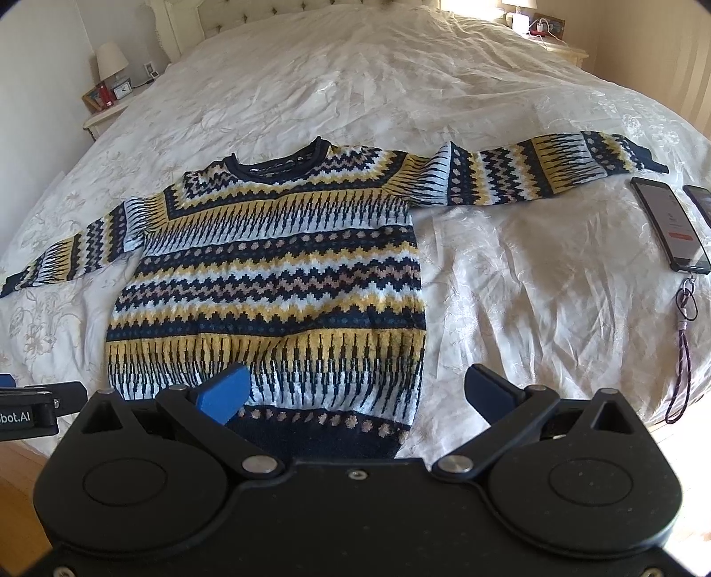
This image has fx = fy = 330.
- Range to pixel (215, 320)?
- Approximately 32.2 centimeters.
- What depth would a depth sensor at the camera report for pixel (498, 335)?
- Approximately 30.8 centimeters.
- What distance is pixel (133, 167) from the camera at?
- Approximately 57.2 centimeters.
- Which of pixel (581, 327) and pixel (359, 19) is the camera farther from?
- Pixel (359, 19).
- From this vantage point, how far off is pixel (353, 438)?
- Approximately 27.3 centimeters.
